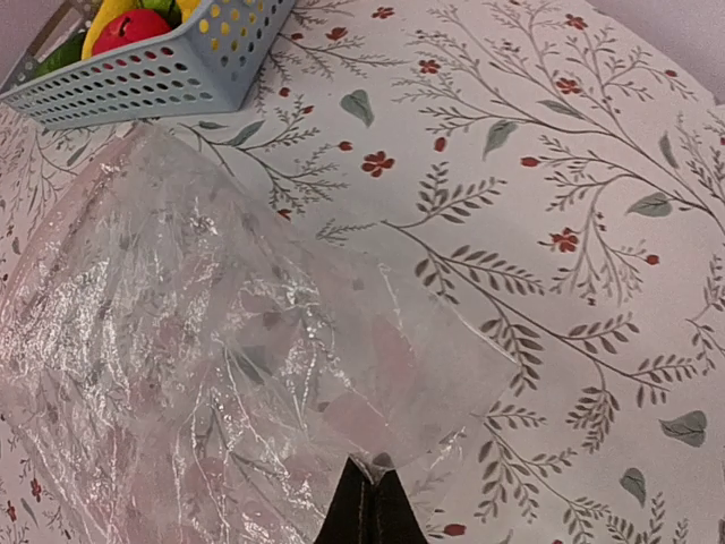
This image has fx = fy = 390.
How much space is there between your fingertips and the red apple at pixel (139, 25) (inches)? 12.4 in
